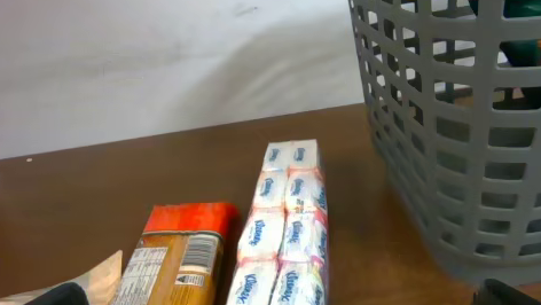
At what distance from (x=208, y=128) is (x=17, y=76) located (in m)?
0.307

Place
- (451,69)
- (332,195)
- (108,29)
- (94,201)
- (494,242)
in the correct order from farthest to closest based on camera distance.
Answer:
1. (108,29)
2. (94,201)
3. (332,195)
4. (494,242)
5. (451,69)

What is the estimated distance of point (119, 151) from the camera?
0.614 metres

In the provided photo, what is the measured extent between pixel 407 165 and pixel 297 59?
1.118 ft

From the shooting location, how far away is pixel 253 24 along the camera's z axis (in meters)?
0.560

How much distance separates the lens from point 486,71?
0.167 m

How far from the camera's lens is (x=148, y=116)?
2.090ft

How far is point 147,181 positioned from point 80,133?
226mm

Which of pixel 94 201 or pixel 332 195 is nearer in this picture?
pixel 332 195

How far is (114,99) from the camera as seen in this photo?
2.051ft

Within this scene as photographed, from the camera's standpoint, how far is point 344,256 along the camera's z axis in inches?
12.87

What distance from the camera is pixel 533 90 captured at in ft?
0.575

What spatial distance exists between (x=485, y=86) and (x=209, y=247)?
0.803ft

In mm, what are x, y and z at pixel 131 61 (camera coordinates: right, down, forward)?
(-214, -140, 594)

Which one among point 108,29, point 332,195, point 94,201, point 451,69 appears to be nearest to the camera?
point 451,69

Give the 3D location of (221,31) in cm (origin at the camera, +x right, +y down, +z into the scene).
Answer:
(-7.1, -17.9, 56.7)

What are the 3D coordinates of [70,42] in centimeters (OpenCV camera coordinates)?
(-30.1, -16.4, 58.5)

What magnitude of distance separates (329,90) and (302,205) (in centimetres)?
35.2

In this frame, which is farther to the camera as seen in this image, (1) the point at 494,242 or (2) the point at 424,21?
(1) the point at 494,242

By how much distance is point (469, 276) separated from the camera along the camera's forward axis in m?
0.267

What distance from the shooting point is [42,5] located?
1.843 ft

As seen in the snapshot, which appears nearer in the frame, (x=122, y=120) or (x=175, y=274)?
(x=175, y=274)

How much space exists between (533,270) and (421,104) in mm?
154
